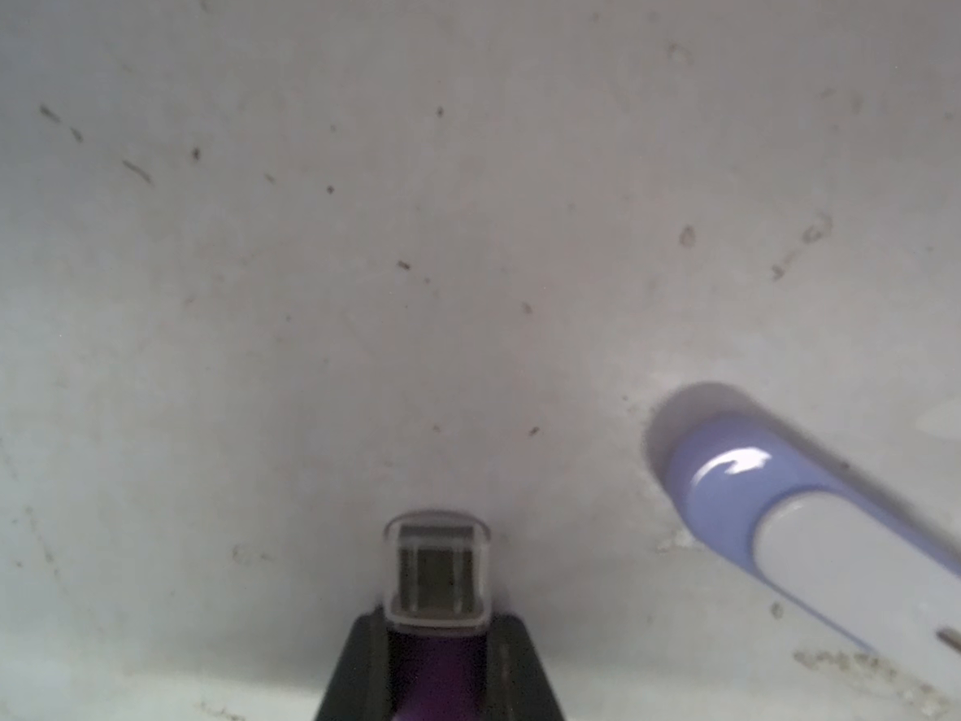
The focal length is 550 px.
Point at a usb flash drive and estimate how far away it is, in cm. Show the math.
Pixel: (810, 535)
Endpoints: (807, 608), (878, 504)
Size in the image = √((878 − 807)² + (608 − 504)²) = 126 px
Real size ≈ 1.7 cm
Distance = focal length × real size ÷ size in the image = 550 × 1.7 ÷ 126 = 7.4 cm
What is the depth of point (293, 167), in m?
0.075
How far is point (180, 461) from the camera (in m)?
0.089
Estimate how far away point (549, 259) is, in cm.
7.7
